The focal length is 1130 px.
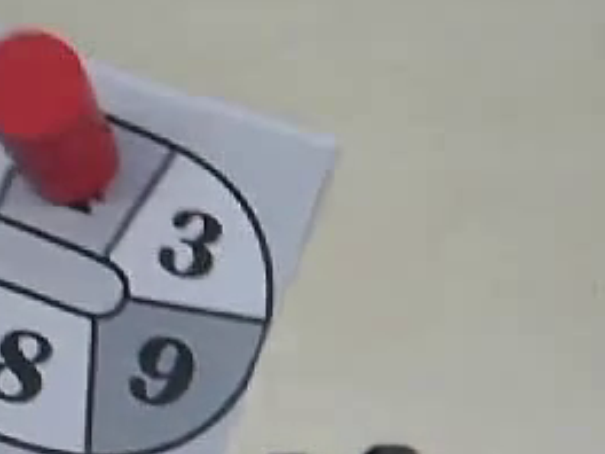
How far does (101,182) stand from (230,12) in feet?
0.251

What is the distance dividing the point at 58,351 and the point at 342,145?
0.116 metres

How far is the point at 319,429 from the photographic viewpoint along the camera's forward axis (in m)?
0.355

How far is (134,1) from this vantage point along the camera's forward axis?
1.314 ft

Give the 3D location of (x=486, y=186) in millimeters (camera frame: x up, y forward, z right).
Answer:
(13, 377, 61)

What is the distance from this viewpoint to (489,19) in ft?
1.297

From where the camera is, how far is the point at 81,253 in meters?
0.374

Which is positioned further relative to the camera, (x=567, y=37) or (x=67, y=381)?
(x=567, y=37)

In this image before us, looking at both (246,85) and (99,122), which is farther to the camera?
(246,85)

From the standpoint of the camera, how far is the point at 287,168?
0.381 meters

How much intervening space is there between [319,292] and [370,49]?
88mm

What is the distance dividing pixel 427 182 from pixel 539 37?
0.215 feet

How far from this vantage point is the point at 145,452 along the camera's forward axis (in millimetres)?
354

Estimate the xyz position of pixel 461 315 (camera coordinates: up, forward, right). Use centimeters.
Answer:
(-2.9, 36.4, 5.2)

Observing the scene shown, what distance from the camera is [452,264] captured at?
0.370 metres

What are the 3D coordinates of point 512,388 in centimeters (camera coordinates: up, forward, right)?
(-5.1, 35.7, 6.6)

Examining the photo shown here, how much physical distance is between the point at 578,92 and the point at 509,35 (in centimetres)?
3.1

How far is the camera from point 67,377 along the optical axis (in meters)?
0.362

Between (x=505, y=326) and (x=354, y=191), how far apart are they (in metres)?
0.067

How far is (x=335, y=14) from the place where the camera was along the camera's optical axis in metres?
0.397
